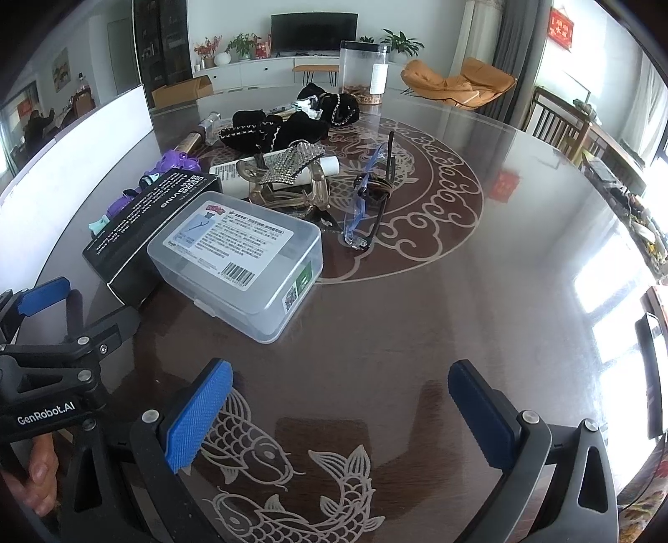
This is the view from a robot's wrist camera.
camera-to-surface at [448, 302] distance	135 mm
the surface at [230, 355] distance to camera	112 mm
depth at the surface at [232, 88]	2014 mm
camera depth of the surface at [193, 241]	116 mm
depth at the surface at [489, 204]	204 mm
